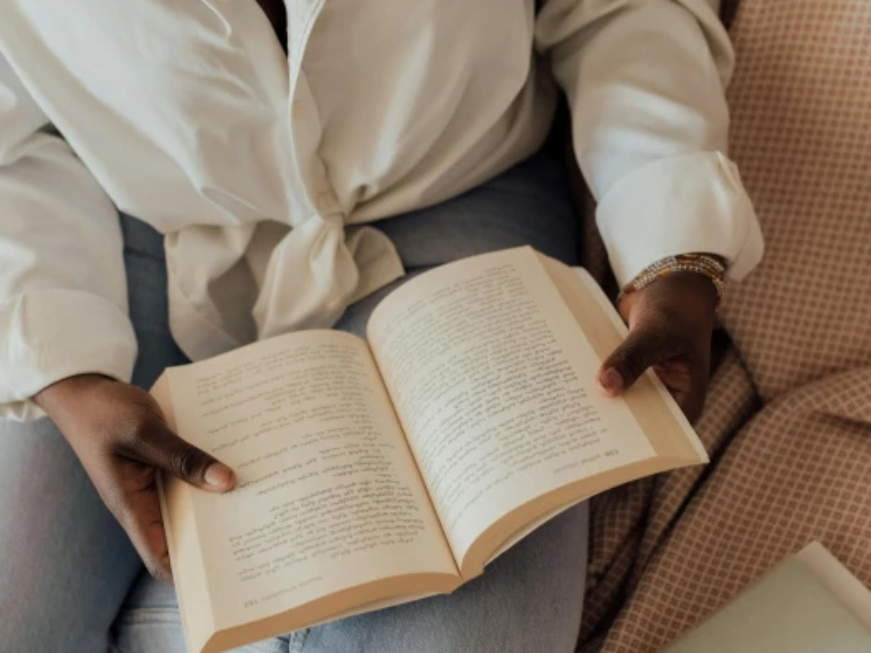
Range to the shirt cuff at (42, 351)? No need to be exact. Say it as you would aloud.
Seven hundred thirty-four millimetres
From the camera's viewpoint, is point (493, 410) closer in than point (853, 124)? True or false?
True
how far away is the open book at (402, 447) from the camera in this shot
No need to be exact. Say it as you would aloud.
Six hundred ninety-seven millimetres
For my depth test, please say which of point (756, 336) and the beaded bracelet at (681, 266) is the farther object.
Point (756, 336)
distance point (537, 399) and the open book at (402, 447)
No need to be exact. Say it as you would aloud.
Seventy-eight millimetres
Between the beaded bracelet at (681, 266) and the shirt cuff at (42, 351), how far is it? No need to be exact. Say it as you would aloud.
Three hundred sixty-eight millimetres
